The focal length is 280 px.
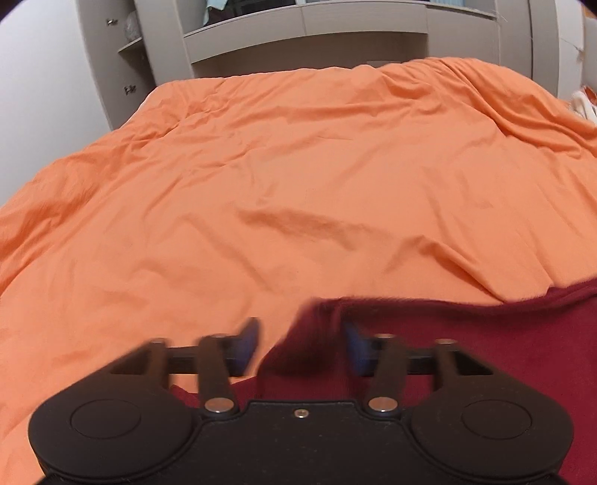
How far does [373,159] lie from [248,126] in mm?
389

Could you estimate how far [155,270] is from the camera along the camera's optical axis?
29.1cm

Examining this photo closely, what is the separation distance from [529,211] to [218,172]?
509 mm

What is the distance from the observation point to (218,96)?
2.678 feet

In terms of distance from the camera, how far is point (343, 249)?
0.283 metres

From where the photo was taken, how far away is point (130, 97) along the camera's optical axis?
1395 mm

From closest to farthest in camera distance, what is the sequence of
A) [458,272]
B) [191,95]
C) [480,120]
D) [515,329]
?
[515,329]
[458,272]
[480,120]
[191,95]

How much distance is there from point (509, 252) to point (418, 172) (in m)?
0.186

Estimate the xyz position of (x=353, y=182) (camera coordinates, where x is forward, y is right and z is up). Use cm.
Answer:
(36.7, 6.8, 10.1)

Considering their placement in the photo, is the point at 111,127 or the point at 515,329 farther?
the point at 111,127

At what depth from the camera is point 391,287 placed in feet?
0.782

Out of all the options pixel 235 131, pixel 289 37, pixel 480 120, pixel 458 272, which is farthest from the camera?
pixel 289 37

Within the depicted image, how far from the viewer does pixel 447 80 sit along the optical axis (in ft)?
1.743

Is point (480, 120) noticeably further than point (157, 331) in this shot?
Yes

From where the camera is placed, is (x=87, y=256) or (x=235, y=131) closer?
(x=87, y=256)

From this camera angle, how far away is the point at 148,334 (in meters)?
0.233

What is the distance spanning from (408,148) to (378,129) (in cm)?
10.9

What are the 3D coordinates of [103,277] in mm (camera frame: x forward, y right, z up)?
(293, -258, -27)

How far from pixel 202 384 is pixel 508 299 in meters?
0.247

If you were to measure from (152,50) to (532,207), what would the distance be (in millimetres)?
1934

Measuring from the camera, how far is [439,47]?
107.5cm

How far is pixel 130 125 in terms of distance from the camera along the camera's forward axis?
68.5cm

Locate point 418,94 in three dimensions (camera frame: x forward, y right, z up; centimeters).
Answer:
(55.3, 28.0, 39.3)
